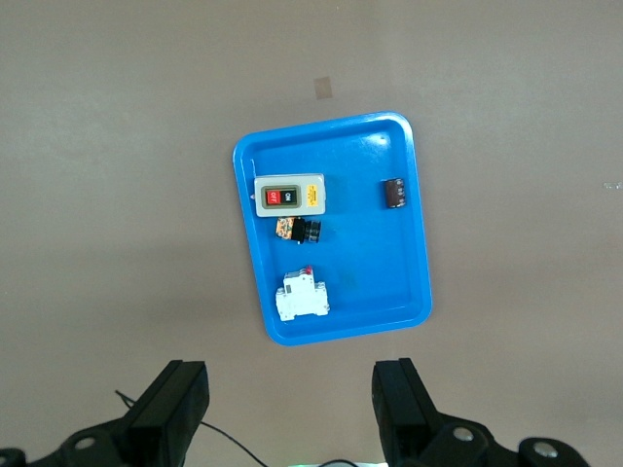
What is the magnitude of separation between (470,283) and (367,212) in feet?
0.685

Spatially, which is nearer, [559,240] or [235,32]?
[235,32]

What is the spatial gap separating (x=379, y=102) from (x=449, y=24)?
0.149 metres

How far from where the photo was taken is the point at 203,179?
1.917ft

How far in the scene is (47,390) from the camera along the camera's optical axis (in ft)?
2.120

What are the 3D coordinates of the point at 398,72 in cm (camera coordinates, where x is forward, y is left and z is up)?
(55.8, -12.5, 24.6)

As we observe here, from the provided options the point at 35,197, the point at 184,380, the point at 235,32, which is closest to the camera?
the point at 184,380

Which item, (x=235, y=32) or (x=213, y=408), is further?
(x=213, y=408)

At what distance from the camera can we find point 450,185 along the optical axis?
588 millimetres

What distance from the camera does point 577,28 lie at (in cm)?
54.9

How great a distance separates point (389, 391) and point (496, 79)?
0.553 m

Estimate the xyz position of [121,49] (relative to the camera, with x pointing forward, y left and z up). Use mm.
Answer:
(550, 284, 278)

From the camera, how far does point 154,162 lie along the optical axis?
579mm

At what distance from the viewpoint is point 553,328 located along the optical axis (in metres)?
0.632

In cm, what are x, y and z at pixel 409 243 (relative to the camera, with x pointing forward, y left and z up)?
(59.8, -15.0, -1.0)

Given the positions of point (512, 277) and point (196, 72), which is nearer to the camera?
point (196, 72)

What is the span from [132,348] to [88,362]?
0.083 meters

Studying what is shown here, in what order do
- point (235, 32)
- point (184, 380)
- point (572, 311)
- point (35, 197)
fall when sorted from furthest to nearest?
point (572, 311), point (35, 197), point (235, 32), point (184, 380)

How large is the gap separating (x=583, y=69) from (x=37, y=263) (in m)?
0.901

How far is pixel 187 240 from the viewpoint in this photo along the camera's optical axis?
0.601 meters

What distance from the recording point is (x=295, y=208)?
1.766 feet

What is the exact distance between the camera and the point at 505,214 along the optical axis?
0.597 meters

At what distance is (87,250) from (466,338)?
0.641m
